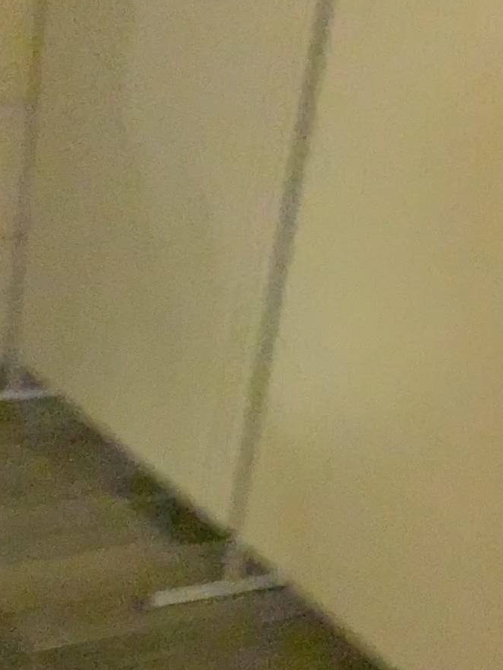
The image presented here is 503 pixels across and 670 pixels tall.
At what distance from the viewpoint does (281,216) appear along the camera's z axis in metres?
2.46

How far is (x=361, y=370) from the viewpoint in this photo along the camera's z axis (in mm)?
2258

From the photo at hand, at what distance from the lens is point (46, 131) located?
3.36 m

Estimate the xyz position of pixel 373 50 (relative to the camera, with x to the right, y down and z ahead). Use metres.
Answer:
(0.22, -0.51, 2.21)

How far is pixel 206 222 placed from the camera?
268 centimetres

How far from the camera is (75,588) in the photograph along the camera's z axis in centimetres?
257

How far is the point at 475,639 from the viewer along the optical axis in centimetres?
201

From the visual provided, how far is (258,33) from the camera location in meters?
2.51

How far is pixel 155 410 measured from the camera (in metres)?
2.92

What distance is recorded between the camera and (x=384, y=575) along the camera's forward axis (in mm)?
2208

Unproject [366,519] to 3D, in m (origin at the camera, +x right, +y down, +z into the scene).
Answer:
(0.22, 0.34, 2.25)
